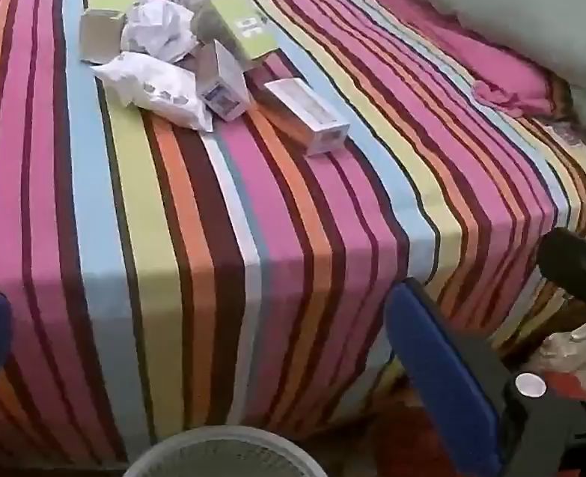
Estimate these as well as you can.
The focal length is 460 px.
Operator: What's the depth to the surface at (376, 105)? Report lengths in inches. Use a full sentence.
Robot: In this image, the depth of the surface at (376, 105) is roughly 21.2 inches.
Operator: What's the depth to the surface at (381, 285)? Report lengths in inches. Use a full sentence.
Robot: The surface at (381, 285) has a depth from the camera of 16.3 inches.
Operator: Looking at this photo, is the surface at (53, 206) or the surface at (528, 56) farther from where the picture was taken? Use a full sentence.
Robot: Of the two, the surface at (53, 206) and the surface at (528, 56), the farther is the surface at (528, 56).
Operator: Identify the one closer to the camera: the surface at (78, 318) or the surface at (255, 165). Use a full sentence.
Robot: From the camera's viewpoint, the closer of the surface at (78, 318) and the surface at (255, 165) is the surface at (78, 318).
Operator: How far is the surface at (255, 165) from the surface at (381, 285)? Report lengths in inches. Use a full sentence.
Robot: Between the surface at (255, 165) and the surface at (381, 285), the distance is 6.2 inches.
